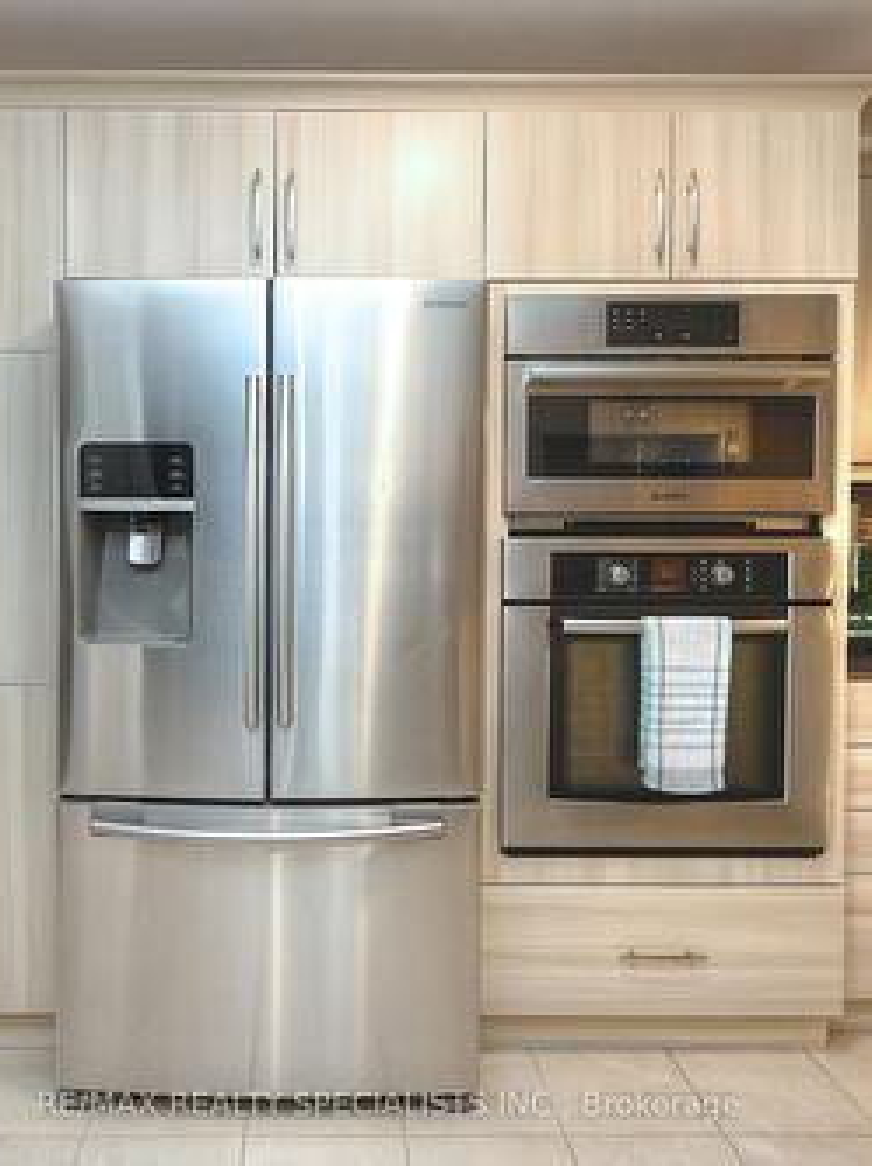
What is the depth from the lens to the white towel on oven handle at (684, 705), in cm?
282.8
